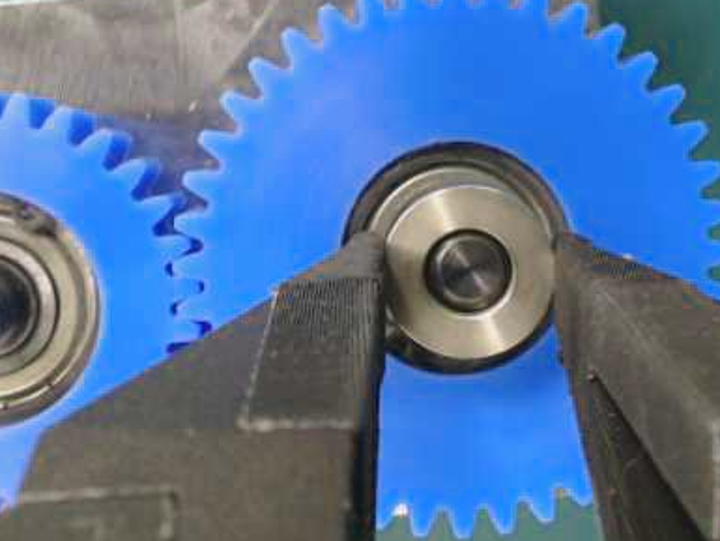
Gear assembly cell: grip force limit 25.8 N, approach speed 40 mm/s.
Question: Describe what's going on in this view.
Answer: A dark gripper is closed around a shiny metal ring that sits over a round shaft end at the centre of a blue toothed gear. Another blue gear with a metal bearing in its middle is partly visible at the left. Grey and green surfaces show behind them.

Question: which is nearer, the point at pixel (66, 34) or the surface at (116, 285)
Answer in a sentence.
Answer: The nearer one is the surface at (116, 285).

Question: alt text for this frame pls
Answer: Close-up of a gripper at a metal ring in the middle of a blue gear.

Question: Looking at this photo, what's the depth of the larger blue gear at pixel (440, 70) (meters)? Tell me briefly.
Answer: Looks like 0.171 m.

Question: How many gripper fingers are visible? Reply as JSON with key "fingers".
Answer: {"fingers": 2}

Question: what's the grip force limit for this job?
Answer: 25.8 N

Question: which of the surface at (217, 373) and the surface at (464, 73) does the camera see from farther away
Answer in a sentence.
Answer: The surface at (464, 73) is further.

